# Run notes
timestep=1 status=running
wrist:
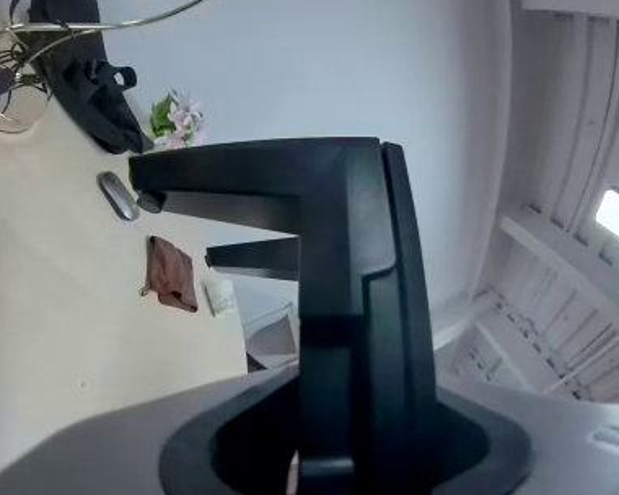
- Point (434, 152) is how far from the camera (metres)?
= 1.36
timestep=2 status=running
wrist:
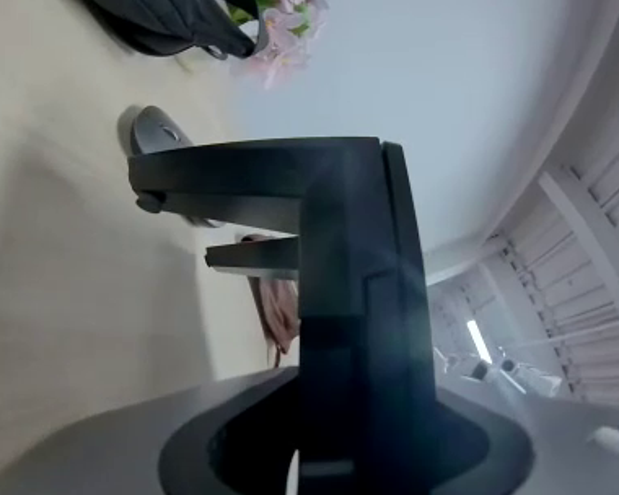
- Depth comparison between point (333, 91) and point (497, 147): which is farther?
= point (497, 147)
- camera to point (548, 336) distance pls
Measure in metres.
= 2.07
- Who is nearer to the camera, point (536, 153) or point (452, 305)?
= point (536, 153)
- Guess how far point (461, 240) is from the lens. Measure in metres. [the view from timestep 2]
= 2.61
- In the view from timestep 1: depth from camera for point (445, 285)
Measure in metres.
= 2.32
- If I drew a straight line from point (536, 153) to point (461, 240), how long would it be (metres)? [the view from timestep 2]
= 1.41
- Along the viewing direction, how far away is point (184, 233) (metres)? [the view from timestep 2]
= 0.16
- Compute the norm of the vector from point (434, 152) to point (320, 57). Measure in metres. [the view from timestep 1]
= 0.88
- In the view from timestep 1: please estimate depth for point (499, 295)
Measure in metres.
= 2.50
